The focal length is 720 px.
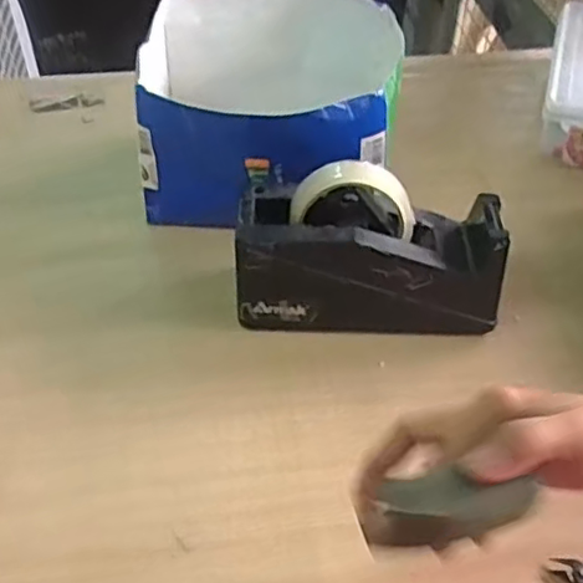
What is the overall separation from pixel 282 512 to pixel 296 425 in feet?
0.238

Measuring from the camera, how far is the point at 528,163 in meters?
0.797

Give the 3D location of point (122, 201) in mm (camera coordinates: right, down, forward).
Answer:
(-173, -91, 745)

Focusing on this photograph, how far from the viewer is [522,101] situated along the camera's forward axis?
0.926 metres

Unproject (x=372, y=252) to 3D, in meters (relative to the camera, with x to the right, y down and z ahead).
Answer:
(0.060, -0.028, 0.550)

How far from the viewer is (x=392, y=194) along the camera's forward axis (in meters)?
0.558

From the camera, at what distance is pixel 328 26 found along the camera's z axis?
2.424 ft

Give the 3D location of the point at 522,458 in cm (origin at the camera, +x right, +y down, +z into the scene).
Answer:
(10.0, 7.2, 31.3)

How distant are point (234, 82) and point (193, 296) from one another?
0.255m

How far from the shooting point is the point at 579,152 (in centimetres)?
77.6

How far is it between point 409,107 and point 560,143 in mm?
211

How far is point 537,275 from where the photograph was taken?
660mm

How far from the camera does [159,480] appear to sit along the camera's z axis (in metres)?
0.495

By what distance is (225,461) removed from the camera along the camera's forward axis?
50.7 centimetres

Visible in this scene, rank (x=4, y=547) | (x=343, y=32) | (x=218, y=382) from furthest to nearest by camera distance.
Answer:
(x=343, y=32)
(x=218, y=382)
(x=4, y=547)

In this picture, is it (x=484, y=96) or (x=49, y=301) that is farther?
(x=484, y=96)

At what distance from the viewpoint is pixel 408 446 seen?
1.307 feet

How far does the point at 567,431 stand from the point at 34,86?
2.576 feet

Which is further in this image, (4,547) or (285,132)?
(285,132)

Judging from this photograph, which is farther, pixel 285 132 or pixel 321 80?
pixel 321 80

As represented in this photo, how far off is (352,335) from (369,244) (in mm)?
92

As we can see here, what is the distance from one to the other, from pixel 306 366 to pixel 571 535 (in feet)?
0.742

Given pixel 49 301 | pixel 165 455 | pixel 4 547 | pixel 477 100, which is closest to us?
pixel 4 547
